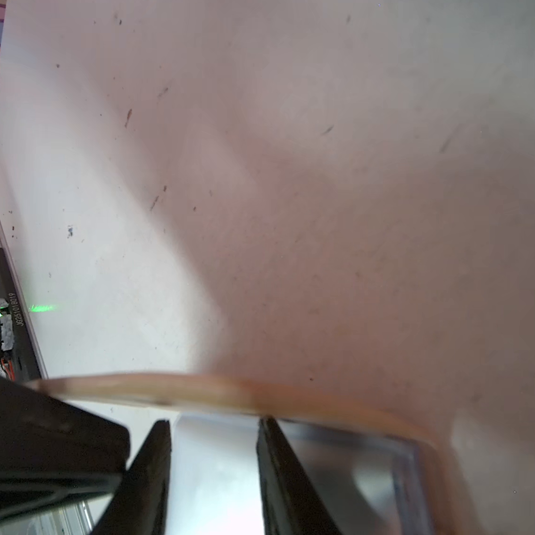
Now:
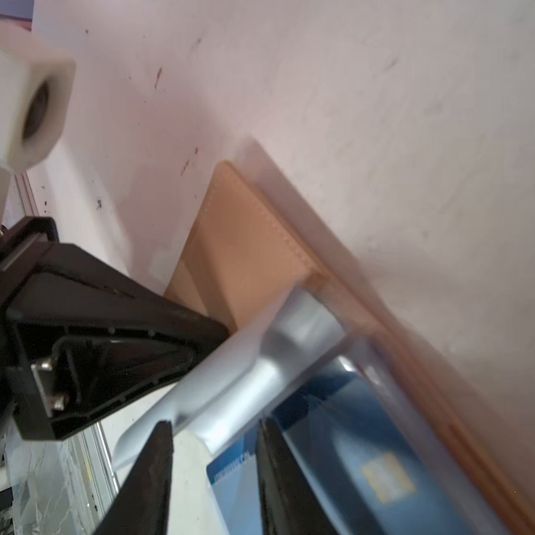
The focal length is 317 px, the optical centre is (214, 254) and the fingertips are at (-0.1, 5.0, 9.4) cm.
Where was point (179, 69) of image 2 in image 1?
[147, 113]
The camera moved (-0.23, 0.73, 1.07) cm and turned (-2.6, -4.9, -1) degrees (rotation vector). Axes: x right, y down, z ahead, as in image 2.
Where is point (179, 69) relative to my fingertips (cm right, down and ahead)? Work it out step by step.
Same point in image 1: (147, 113)
Lens distortion: small, but non-square pixels can throw off triangulation
Depth ≈ 15.7 cm
Right of the camera ≈ -1.8 cm
Down from the camera ≈ -8.6 cm
Offset = (right, down, depth) - fingertips = (-1.8, -8.6, 15.7) - (-0.1, 5.0, 9.4) = (-1.7, -13.6, 6.3) cm
Between the fingers? no
